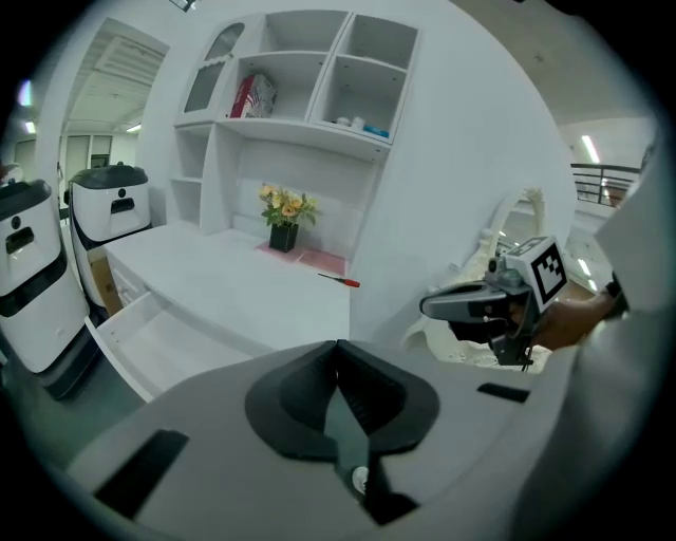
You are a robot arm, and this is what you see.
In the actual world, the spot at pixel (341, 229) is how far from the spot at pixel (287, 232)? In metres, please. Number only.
0.281

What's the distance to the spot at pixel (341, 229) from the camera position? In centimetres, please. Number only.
80.1

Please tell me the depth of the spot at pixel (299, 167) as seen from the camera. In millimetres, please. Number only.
695

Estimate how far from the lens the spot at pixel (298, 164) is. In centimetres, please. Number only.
68.9

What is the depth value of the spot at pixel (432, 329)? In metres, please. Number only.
0.759

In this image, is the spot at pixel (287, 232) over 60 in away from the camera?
no

